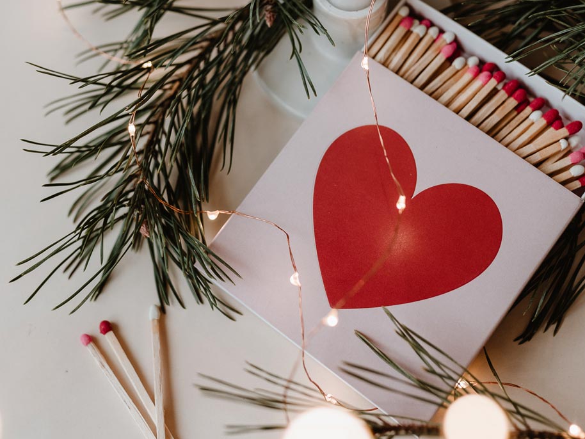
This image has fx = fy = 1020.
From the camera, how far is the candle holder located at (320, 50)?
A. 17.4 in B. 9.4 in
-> A
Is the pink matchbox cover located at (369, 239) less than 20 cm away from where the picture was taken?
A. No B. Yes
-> A
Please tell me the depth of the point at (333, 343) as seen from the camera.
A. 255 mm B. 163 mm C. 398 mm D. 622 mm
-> C
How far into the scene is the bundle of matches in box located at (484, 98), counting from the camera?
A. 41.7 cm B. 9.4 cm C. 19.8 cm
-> A
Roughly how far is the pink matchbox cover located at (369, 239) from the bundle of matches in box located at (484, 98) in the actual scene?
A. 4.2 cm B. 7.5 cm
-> B
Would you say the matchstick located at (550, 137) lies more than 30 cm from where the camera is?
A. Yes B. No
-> A
